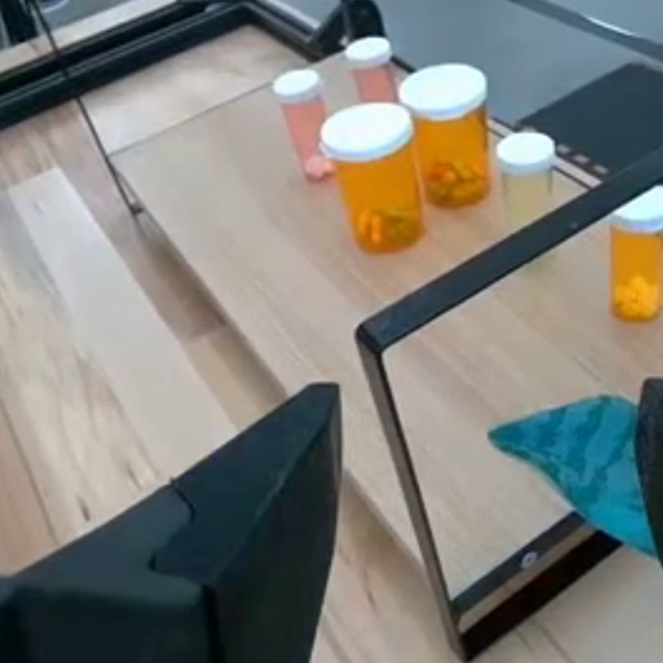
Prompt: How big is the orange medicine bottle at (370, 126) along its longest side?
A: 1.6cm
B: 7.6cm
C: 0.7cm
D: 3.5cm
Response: B: 7.6cm

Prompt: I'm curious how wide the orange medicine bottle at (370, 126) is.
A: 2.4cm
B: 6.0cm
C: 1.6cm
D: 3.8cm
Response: D: 3.8cm

